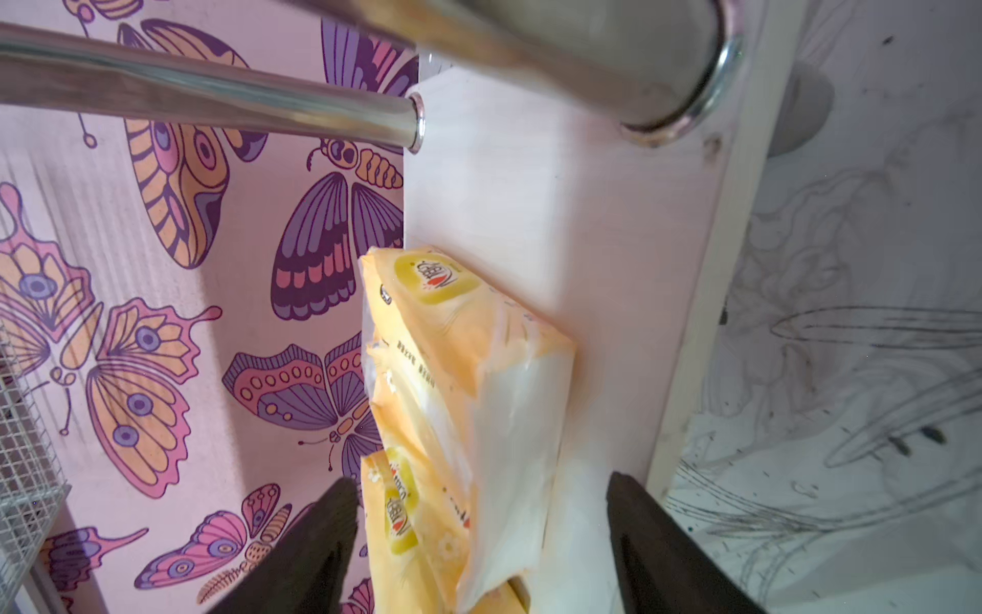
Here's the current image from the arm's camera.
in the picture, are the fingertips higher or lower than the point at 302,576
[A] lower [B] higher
[B] higher
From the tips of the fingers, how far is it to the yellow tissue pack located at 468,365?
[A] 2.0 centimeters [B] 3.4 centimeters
[B] 3.4 centimeters
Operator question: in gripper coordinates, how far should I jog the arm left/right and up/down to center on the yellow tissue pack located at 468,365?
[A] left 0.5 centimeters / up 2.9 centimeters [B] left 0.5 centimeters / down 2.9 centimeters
[A] left 0.5 centimeters / up 2.9 centimeters
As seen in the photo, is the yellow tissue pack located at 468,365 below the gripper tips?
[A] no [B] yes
[A] no
